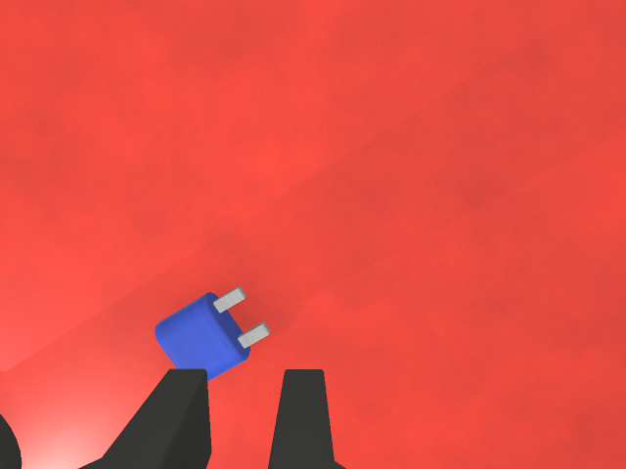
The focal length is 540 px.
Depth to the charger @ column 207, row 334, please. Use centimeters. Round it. roughly 26 centimeters
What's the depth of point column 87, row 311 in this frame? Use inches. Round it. roughly 11 inches
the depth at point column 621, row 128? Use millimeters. roughly 245 millimeters
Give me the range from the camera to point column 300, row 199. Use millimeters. roughly 264 millimeters
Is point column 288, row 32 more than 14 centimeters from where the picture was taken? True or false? true
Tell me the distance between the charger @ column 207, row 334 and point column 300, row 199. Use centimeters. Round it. roughly 8 centimeters
